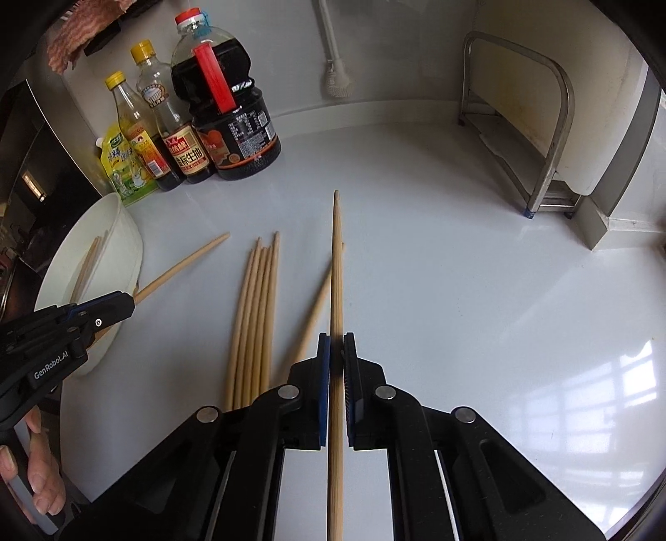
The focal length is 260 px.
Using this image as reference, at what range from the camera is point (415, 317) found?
0.612ft

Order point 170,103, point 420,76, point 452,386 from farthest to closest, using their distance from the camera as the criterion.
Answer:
point 420,76, point 170,103, point 452,386

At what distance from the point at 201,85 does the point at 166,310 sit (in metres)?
0.271

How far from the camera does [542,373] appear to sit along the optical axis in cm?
14.1

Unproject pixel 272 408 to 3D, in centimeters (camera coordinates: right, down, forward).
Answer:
(-1.9, 3.7, 6.8)

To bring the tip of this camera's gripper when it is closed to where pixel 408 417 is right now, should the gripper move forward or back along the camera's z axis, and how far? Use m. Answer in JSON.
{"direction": "back", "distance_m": 0.065}

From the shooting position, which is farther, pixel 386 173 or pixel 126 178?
pixel 126 178

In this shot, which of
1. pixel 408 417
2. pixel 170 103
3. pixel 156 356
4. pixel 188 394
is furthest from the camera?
pixel 170 103

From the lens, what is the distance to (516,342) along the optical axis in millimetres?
159

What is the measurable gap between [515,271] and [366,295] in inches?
5.46

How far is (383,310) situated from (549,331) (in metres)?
0.148

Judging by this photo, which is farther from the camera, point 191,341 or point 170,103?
point 170,103

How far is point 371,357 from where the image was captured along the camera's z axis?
0.584 ft

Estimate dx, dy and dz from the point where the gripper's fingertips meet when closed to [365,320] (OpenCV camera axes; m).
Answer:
(0.022, -0.008, 0.063)

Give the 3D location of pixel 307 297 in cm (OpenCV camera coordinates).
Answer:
(-2.3, 1.1, 21.1)

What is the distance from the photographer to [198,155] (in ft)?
1.010

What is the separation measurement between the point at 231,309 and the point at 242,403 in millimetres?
86

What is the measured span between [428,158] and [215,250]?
0.277 meters

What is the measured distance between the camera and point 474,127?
0.274 m

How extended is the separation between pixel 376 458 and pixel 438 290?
135mm

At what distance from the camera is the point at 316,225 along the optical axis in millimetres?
248

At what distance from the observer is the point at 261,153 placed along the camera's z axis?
30.0cm

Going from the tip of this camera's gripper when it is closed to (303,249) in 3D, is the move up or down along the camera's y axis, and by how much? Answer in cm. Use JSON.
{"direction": "up", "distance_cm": 6.8}

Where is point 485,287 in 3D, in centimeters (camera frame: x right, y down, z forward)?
(12.5, 0.3, 18.7)

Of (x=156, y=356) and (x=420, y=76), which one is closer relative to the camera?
(x=156, y=356)

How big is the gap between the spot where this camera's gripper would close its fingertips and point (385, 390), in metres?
0.055

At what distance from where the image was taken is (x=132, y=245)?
0.247 metres
